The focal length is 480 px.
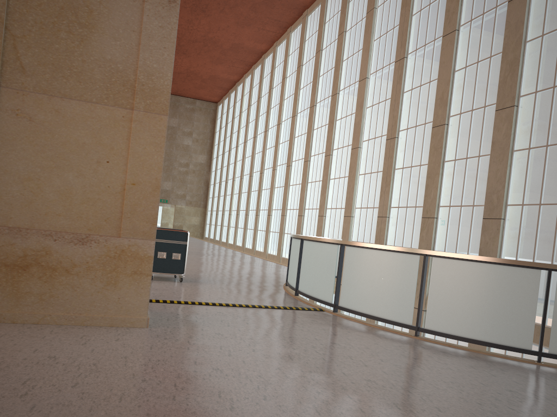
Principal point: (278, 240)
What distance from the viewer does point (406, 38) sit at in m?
21.0

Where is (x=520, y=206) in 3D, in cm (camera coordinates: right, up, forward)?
(723, 100, 1440)

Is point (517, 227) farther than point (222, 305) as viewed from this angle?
Yes

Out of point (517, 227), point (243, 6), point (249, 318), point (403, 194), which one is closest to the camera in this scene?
point (249, 318)

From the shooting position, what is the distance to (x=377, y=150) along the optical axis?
74.5ft

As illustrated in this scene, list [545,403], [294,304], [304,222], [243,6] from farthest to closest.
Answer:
[243,6] > [304,222] > [294,304] > [545,403]

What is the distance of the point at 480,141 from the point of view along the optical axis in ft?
53.4

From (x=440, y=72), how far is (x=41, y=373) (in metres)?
17.7

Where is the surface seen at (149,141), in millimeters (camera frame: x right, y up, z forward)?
(-2104, 1608, 7838)

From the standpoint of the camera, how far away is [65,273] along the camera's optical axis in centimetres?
754

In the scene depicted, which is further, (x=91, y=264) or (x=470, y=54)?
(x=470, y=54)

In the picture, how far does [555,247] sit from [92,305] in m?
11.9

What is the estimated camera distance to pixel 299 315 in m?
10.8

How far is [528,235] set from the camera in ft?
45.9

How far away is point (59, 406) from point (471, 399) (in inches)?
186

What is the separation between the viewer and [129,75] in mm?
7717

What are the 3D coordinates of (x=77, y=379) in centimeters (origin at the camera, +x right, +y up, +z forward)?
(-218, -151, 521)

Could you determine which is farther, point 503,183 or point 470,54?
point 470,54

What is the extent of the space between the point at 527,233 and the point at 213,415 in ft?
40.8

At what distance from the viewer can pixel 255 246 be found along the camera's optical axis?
39859 mm

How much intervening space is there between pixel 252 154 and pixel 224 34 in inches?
399

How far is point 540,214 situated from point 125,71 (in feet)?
38.5

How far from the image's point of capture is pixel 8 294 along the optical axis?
7295mm
